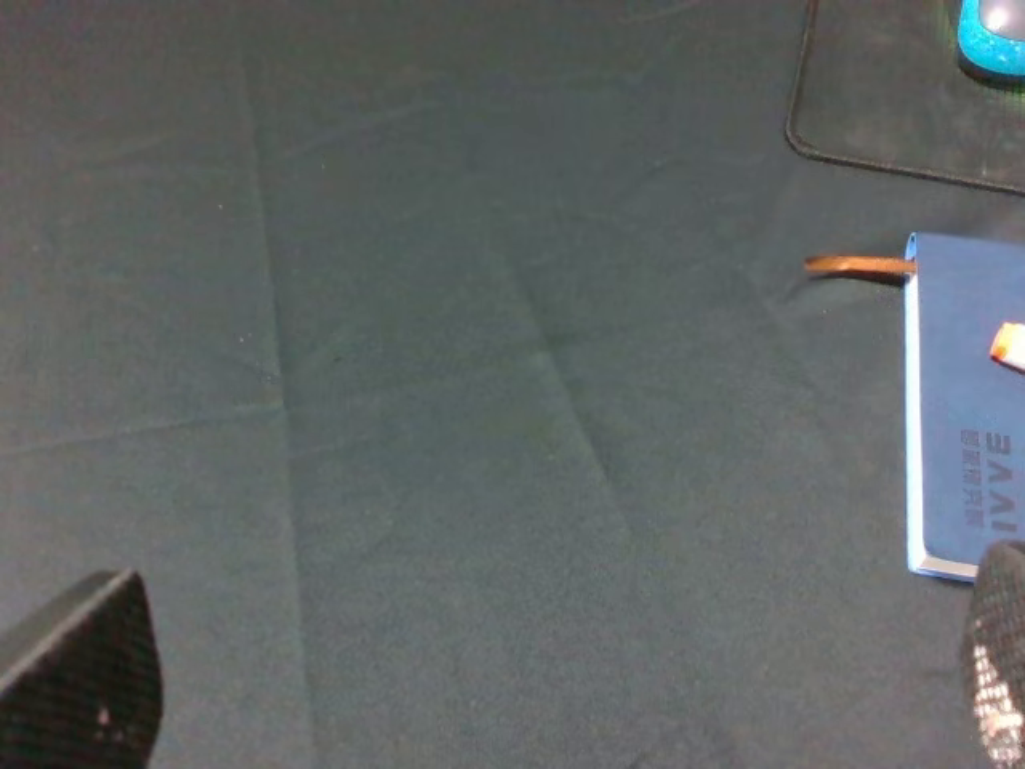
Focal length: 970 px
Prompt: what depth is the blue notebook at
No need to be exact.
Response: about 15 inches

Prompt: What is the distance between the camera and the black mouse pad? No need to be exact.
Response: about 20 inches

